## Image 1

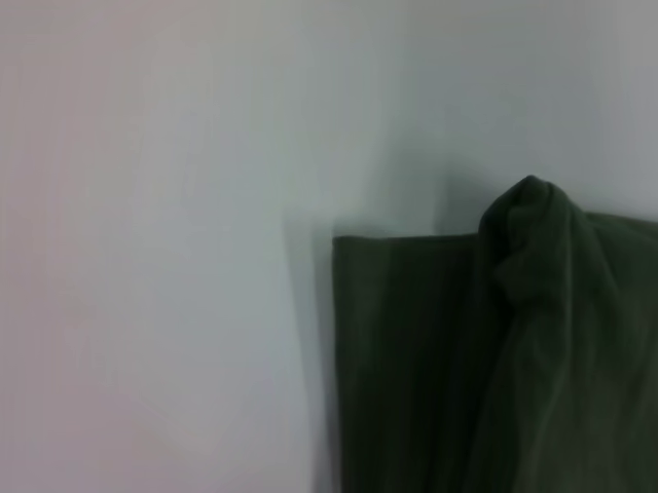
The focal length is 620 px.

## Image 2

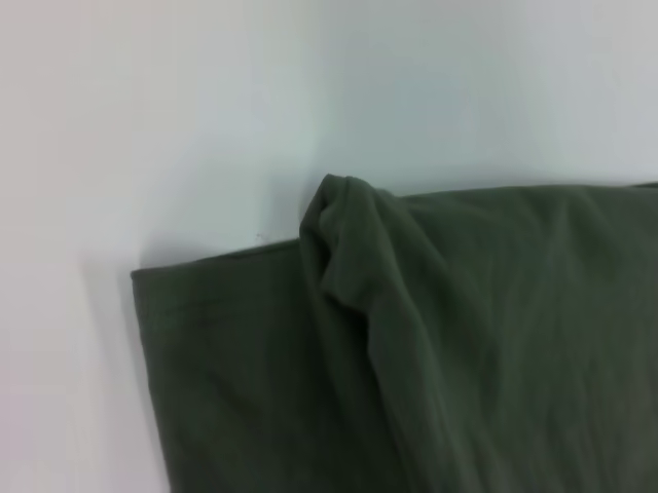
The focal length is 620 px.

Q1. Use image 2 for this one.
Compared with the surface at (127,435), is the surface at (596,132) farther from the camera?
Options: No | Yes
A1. Yes

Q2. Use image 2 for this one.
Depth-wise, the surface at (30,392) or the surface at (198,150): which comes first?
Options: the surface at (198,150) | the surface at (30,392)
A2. the surface at (30,392)

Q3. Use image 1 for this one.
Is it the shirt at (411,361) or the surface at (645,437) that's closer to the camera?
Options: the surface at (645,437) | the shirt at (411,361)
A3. the shirt at (411,361)

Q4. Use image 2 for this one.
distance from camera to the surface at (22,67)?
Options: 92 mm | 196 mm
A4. 196 mm

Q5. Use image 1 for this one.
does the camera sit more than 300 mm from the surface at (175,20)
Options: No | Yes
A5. No

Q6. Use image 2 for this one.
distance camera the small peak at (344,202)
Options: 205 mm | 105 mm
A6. 205 mm

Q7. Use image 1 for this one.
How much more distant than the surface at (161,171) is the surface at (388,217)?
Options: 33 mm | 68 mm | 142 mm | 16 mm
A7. 33 mm

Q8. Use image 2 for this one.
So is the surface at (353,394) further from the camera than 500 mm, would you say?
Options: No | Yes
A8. No

